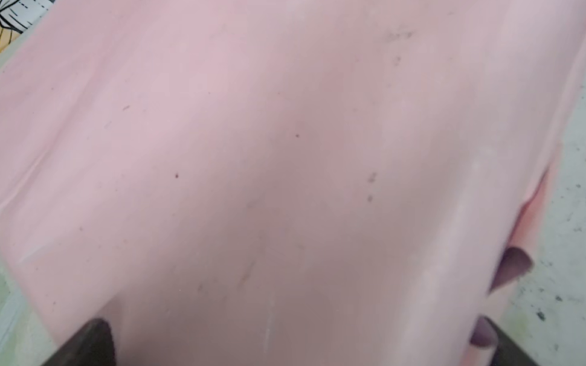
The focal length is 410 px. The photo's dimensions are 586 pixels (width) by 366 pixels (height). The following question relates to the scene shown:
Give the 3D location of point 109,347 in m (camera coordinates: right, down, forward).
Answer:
(-0.042, 0.034, 0.101)

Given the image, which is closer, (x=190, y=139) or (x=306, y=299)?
(x=306, y=299)

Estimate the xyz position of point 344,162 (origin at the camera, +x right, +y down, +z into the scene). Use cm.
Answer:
(1.2, -0.5, 9.8)

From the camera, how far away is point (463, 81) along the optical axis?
0.293 feet

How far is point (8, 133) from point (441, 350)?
16.9 cm

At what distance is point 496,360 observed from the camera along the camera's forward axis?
88mm

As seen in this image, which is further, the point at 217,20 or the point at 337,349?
the point at 217,20

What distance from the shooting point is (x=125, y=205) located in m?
0.12

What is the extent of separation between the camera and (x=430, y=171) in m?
0.09

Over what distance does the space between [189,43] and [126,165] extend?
0.04 m

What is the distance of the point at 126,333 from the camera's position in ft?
0.34

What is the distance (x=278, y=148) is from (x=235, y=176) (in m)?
0.01

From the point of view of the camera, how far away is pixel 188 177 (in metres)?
0.12

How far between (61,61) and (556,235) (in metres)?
0.20

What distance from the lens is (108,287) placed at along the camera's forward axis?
112 mm

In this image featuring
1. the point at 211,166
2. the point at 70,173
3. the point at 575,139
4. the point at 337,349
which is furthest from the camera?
the point at 575,139

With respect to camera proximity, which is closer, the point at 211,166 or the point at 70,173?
the point at 211,166

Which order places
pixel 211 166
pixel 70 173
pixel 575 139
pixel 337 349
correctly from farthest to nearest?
pixel 575 139 > pixel 70 173 > pixel 211 166 > pixel 337 349

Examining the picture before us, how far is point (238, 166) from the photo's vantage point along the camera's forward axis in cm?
11.0

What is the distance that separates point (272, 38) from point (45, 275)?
0.308ft

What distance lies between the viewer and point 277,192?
10.3 centimetres

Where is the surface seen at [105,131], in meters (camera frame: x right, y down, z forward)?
(-0.064, -0.017, 0.137)

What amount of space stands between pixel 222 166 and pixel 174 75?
43mm
